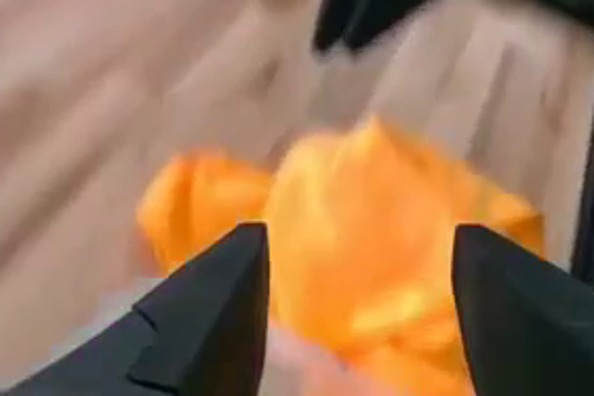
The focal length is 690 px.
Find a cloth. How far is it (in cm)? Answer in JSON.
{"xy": [367, 199], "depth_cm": 41.4}
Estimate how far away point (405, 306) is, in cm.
39.0
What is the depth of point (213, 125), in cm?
49.9
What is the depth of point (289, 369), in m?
0.38
